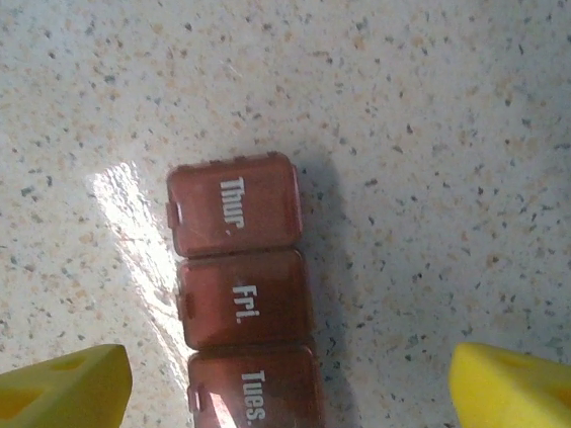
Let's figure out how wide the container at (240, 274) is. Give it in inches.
1.1 in wide.
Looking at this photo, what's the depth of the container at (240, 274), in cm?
Around 12.1 cm.
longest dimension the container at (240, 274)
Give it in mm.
I make the container at (240, 274) about 42 mm.
